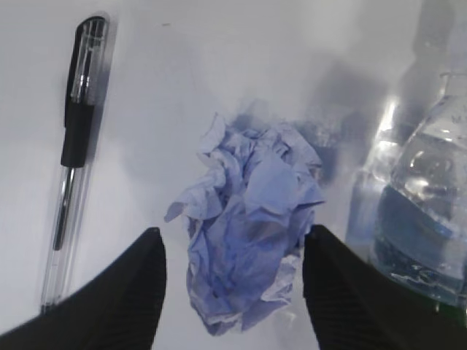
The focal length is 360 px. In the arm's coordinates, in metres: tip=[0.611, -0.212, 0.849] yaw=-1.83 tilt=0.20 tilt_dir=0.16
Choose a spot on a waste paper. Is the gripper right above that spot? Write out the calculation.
Waste paper: pixel (252, 219)
Spot straight below the gripper: (232, 231)
Offset right in the picture ≈ 0.007 m
Offset up in the picture ≈ 0.005 m
Picture right, in the arm's axes = (cos(yaw), sin(yaw)) = (cos(-1.83), sin(-1.83)) = (-0.256, -0.967)
Picture up, in the arm's axes = (-sin(yaw), cos(yaw)) = (0.967, -0.256)
Move = offset right × picture right + offset up × picture up = 0.007 × (-0.256, -0.967) + 0.005 × (0.967, -0.256) = (0.003, -0.008) m
New position = tip + move = (0.611, -0.212) + (0.003, -0.008) = (0.614, -0.220) m
Length of the move = √(0.003² + (-0.008)²) = 0.009 m
Lined up (within 0.02 m)? 0.009 < 0.02, so yes
